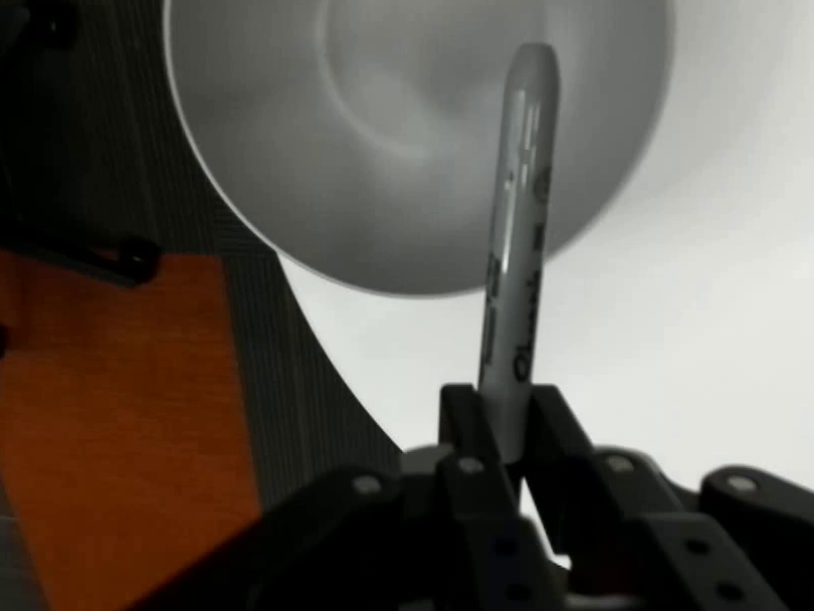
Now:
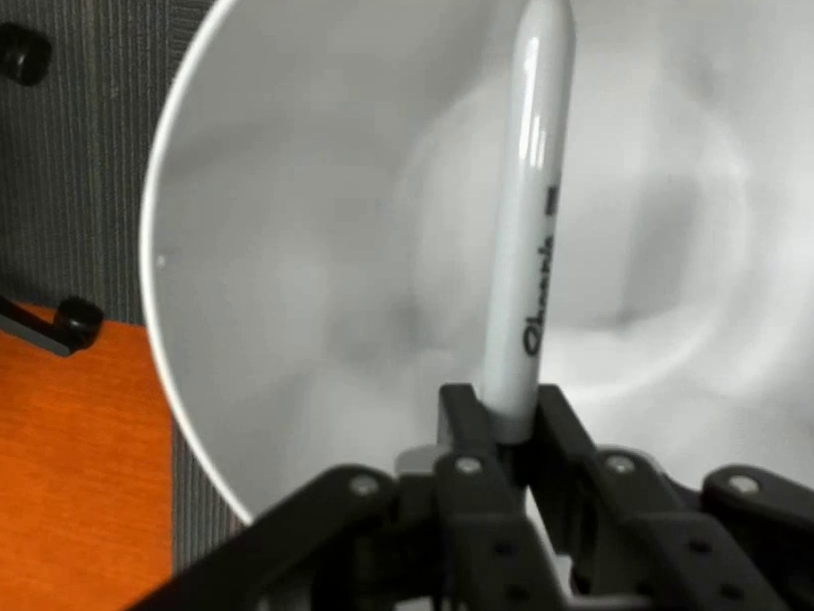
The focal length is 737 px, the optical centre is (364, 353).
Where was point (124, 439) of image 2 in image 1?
[195, 360]
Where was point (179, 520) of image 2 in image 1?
[253, 426]
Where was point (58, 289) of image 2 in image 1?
[118, 231]
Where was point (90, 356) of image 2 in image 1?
[154, 288]
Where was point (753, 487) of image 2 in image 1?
on the gripper
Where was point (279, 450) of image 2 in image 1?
[268, 187]
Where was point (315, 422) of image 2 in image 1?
[290, 173]
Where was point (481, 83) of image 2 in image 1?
out of view
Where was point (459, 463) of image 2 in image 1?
on the gripper
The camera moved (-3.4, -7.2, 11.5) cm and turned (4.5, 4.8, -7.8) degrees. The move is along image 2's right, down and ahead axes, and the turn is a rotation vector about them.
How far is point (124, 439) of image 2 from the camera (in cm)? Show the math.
Same point in image 1: (195, 360)
Lens distortion: small
Corrected for the turn = (195, 360) rotated by (-4.5, -4.8, 7.8) degrees = (125, 391)
Shift in y = 391 - 439 = -48 px
Pixels from centre = 391 - 353 = 38 px
Depth = (focal length * move down - pixels from centre * move ahead) / shift = (737 * (-7.2) - 38 * 11.5) / (-48) = (-5306.4 - 437) / (-48) = -5743.4 / (-48) = 119.7 cm
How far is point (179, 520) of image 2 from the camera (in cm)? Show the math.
Same point in image 1: (253, 426)
Lens distortion: small
Corrected for the turn = (253, 426) rotated by (-4.5, -4.8, 7.8) degrees = (174, 466)
Shift in y = 466 - 520 = -54 px
Pixels from centre = 466 - 353 = 113 px
Depth = (focal length * move down - pixels from centre * move ahead) / shift = (737 * (-7.2) - 113 * 11.5) / (-54) = (-5306.4 - 1299.5) / (-54) = -6605.9 / (-54) = 122.3 cm
